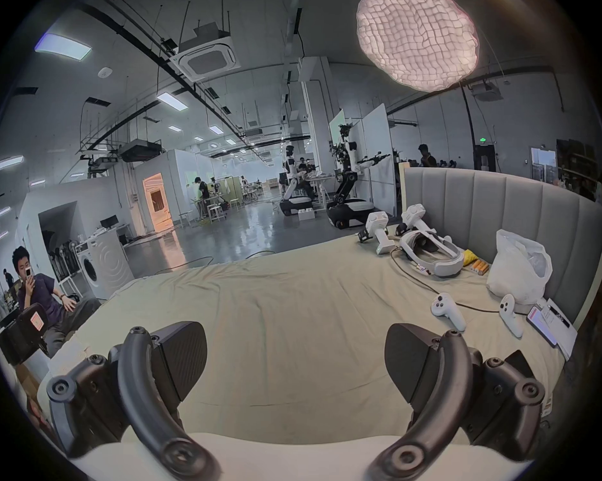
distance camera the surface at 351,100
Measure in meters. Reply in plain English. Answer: From the lens, the surface at 351,100 is about 5.56 m away.
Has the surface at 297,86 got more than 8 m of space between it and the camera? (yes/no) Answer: No
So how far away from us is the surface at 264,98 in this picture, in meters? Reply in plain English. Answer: The range from the camera to the surface at 264,98 is 5.79 m.
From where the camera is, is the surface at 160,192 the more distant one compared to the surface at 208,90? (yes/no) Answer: Yes
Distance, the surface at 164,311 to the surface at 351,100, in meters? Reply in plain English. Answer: The distance of the surface at 164,311 from the surface at 351,100 is about 7.98 m.
